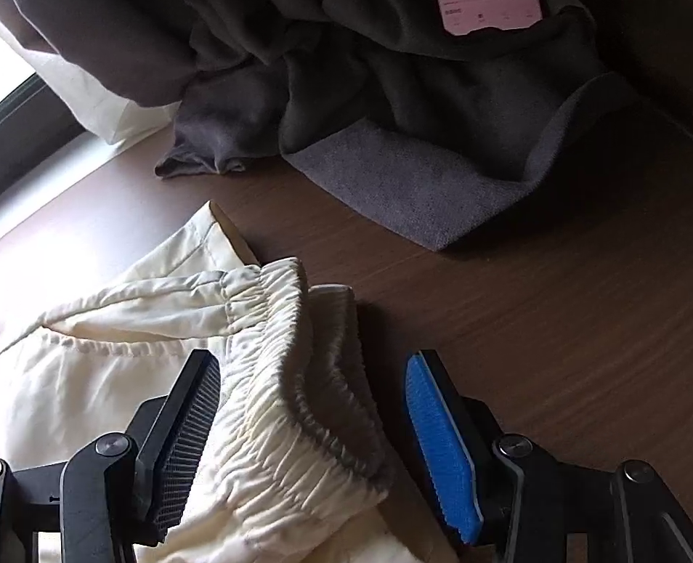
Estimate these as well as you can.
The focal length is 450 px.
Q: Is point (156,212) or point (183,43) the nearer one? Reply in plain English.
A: That would be point (183,43).
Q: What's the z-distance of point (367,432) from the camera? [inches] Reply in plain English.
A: About 6.2 in.
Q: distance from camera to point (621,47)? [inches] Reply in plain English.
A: Estimated at 9.2 in.
